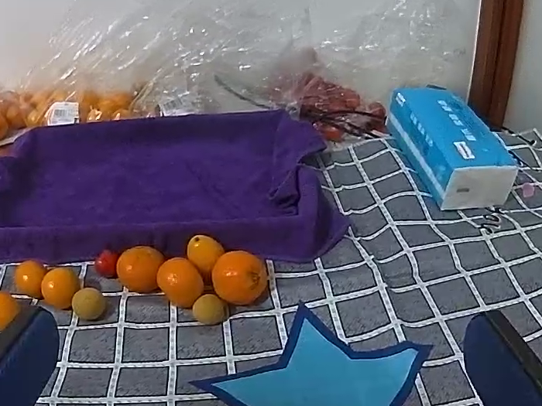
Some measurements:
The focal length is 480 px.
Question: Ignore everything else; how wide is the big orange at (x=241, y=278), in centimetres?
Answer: 4.4cm.

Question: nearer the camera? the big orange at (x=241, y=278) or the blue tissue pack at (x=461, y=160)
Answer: The big orange.

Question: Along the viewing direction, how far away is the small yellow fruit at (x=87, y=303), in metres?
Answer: 0.356m.

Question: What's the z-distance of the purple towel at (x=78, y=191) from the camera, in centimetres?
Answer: 50.3cm.

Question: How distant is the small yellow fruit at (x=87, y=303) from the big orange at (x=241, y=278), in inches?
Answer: 5.0in.

